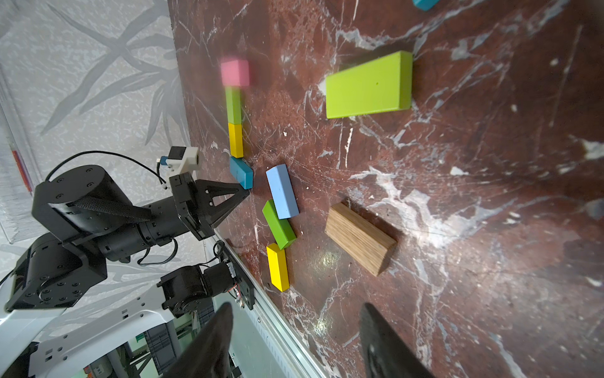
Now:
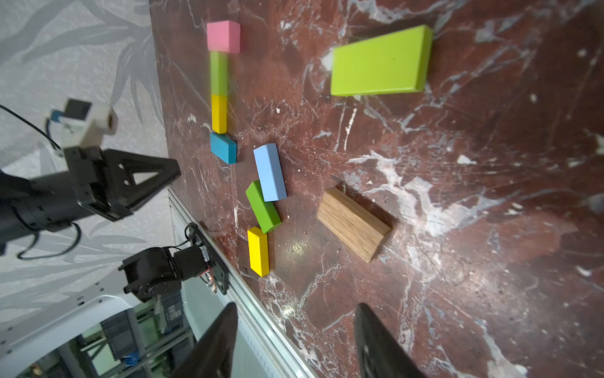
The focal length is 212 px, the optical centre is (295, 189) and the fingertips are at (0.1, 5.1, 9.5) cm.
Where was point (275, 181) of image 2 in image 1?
[287, 199]
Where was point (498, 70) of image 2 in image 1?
[477, 84]
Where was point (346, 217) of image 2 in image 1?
[351, 232]
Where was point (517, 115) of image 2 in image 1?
[501, 125]
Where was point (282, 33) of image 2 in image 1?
[283, 65]
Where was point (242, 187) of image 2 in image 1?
[259, 206]
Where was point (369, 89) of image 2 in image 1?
[359, 111]
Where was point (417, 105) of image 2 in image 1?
[406, 122]
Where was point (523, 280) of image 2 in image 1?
[532, 292]
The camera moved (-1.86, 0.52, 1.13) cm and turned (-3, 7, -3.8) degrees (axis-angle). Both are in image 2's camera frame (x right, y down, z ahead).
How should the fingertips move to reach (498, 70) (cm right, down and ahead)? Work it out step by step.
Same point in image 1: (477, 84)
Lens distortion: small
With the camera's turn undone = (477, 84) rotated by (3, -7, 3.8) degrees = (446, 91)
Parallax in x = 446 − 498 = -52 px
Pixels from centre = 446 − 295 = 151 px
Depth = (focal length × move right − pixels from centre × move ahead) ÷ parallax = (212 × (-1.86) − 151 × 1.13) ÷ (-52) = (-394.32 − 170.63) ÷ (-52) = -564.95 ÷ (-52) = 10.9 cm
Right of the camera ≈ 10.5 cm
Down from the camera ≈ -5.7 cm
From the fingertips = (right, down, depth) − fingertips = (10.5, -5.7, 10.9) − (0.1, 5.1, 9.5) = (10.4, -10.8, 1.4) cm
Between the fingers? no
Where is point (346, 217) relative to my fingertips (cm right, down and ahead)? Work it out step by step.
Same point in image 1: (351, 232)
Lens distortion: small
With the camera's turn undone = (351, 232) rotated by (3, -7, 3.8) degrees = (321, 222)
Parallax in x = 321 − 346 = -25 px
Pixels from centre = 321 − 295 = 26 px
Depth = (focal length × move right − pixels from centre × move ahead) ÷ parallax = (212 × (-1.86) − 26 × 1.13) ÷ (-25) = (-394.32 − 29.38) ÷ (-25) = -423.7 ÷ (-25) = 16.9 cm
Right of the camera = (x − centre x) × depth ÷ focal length = (346 − 295) × 16.9 ÷ 212 = 4.1 cm
Down from the camera = (y − centre y) × depth ÷ focal length = (217 − 189) × 16.9 ÷ 212 = 2.2 cm
From the fingertips = (right, down, depth) − fingertips = (4.1, 2.2, 16.9) − (0.1, 5.1, 9.5) = (4.0, -2.9, 7.4) cm
Between the fingers? no
